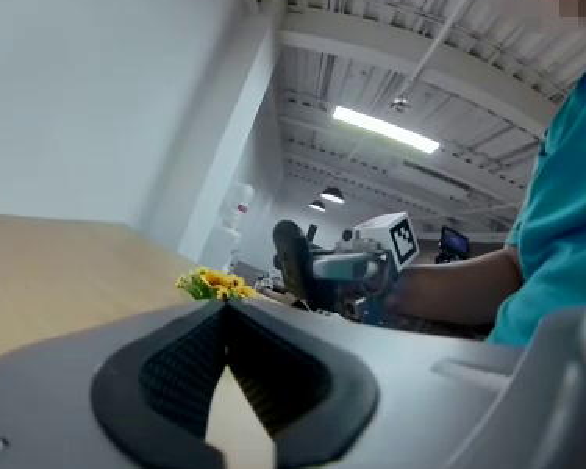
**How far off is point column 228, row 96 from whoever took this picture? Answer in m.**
1.36

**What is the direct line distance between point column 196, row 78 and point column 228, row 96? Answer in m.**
0.26

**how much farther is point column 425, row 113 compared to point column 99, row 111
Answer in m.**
2.05

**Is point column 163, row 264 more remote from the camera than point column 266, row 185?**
No

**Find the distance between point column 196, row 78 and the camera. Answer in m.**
1.15

